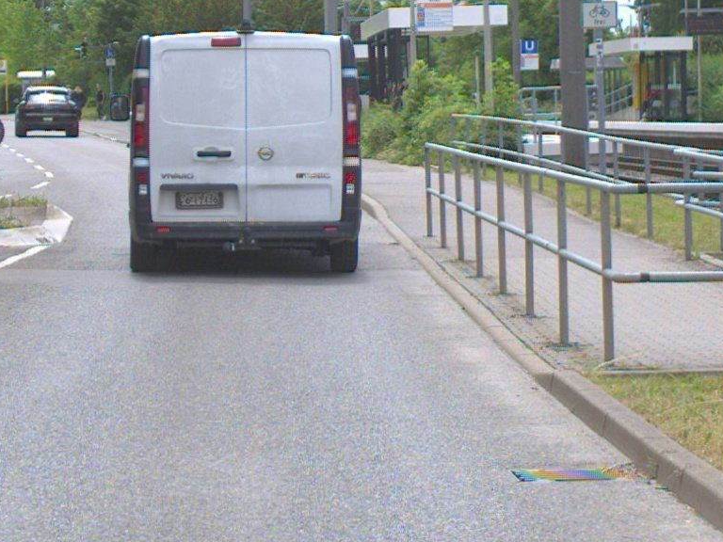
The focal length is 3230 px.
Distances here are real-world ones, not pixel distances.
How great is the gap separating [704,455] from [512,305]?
9.50 m

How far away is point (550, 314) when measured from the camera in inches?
815

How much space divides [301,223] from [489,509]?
1306 cm

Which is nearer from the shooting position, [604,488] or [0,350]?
[604,488]

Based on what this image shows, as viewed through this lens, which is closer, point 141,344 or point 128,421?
point 128,421

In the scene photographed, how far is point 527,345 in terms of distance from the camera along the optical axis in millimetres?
18847

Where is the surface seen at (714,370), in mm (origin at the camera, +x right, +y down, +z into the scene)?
(1755, 489, 16185)

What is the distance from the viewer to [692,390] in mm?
15398

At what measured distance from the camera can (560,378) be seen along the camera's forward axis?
16.5 m

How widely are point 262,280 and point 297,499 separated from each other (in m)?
12.9

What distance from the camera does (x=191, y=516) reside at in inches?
451

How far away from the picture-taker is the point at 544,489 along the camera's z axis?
12334 millimetres

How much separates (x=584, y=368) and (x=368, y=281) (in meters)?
7.94

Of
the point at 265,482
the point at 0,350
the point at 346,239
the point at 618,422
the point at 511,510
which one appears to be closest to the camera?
the point at 511,510

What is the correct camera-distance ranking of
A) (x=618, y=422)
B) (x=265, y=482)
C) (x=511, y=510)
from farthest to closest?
(x=618, y=422)
(x=265, y=482)
(x=511, y=510)

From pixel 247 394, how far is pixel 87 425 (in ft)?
5.27

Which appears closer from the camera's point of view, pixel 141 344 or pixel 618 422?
pixel 618 422

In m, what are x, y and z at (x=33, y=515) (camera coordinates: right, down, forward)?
(-1.18, 0.87, 11.59)

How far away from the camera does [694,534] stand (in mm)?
11098

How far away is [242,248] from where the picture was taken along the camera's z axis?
24681 mm

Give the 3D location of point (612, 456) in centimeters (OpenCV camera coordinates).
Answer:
(103, 76, 1336)

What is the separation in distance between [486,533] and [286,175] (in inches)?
537

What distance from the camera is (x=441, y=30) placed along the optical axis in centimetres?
6500
